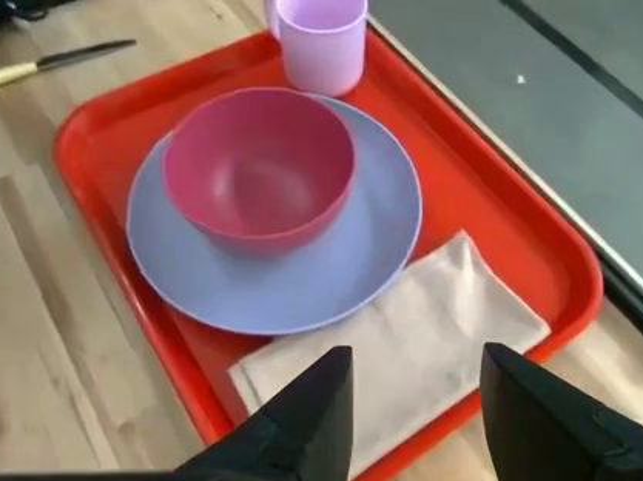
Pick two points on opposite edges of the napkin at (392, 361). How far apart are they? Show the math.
Physical size ≈ 10.6 cm
Opposite edges: (356, 311), (434, 418)
Size in pixels = √((434 − 356)² + (418 − 311)²) = 132 px
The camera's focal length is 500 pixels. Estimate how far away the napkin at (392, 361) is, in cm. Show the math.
Depth = focal length × physical size / size in pixels = 500 × 10.6 / 132 = 40.2 cm
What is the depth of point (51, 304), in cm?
41.8
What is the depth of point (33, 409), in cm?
37.7
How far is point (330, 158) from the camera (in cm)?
42.3
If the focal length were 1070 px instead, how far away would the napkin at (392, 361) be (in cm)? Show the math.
Depth = focal length × physical size / size in pixels = 1070 × 10.6 / 132 = 85.9 cm
